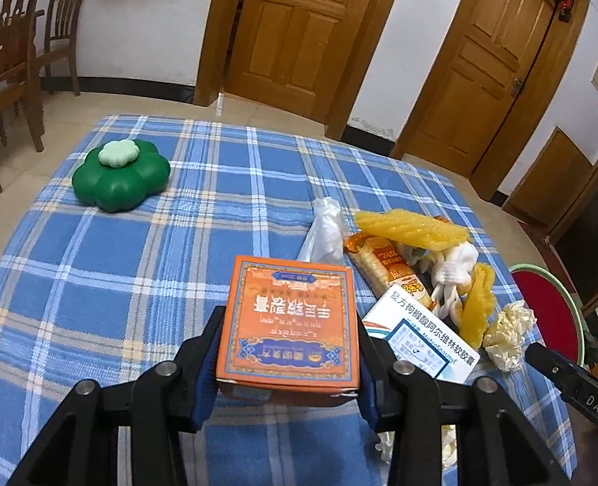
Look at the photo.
Looking at the spot at pixel x=282, y=388 and the spot at pixel x=72, y=328, what sits nearer the lens is the spot at pixel x=282, y=388.
Relative to the spot at pixel x=194, y=403, the spot at pixel x=294, y=70 is further back by 161.9 centimeters.
Behind the spot at pixel x=156, y=334, at a greater camera distance, sits the spot at pixel x=328, y=134, by 159.4 centimeters.
